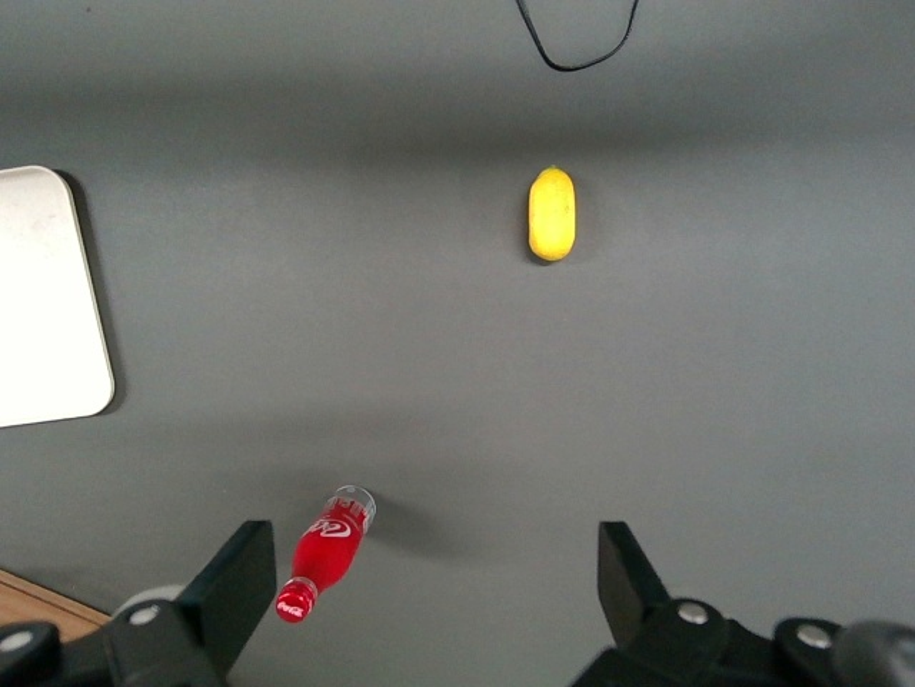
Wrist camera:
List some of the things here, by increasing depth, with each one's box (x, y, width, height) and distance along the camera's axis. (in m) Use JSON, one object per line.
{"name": "red soda bottle", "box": [276, 485, 100, 138], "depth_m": 0.477}
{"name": "yellow plastic object", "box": [529, 166, 47, 96], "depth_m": 0.507}

